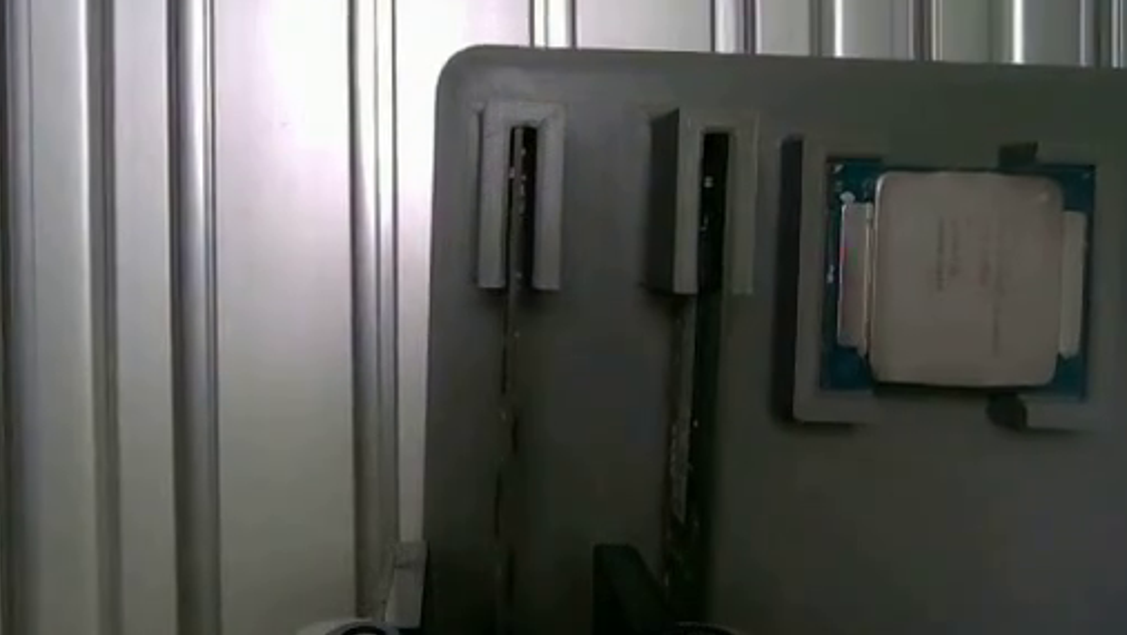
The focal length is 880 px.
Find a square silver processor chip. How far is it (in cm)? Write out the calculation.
Location: (965, 279)
Endpoints: (959, 387), (970, 171)
Size in the image = sqrt((970 - 959)^2 + (387 - 171)^2) = 216 px
Physical size ≈ 4.3 cm
Distance from the camera = focal length * physical size / size in the image = 880 * 4.3 / 216 = 17.5 cm
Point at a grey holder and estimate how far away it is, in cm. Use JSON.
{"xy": [595, 442], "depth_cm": 18.5}
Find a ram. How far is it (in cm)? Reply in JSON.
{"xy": [515, 364], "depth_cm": 18.2}
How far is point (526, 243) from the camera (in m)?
0.166
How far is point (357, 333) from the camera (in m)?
0.194
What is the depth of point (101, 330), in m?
0.193
